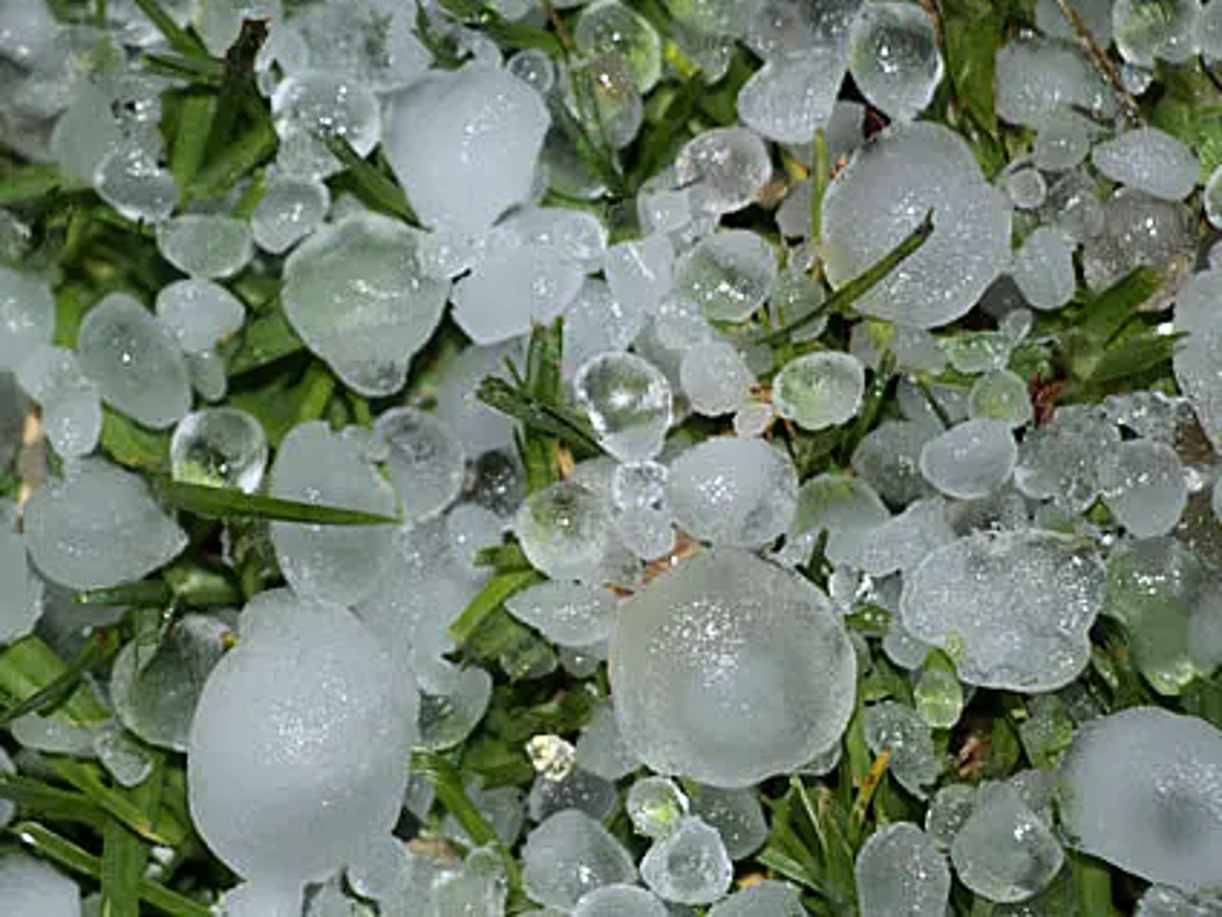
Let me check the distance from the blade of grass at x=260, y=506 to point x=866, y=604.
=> 53 millimetres
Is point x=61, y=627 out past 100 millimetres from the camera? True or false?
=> True
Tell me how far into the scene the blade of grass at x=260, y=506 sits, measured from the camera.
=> 280 millimetres
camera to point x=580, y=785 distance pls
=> 285 millimetres
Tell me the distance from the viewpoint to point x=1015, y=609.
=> 275 millimetres
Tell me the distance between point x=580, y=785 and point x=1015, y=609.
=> 41 millimetres
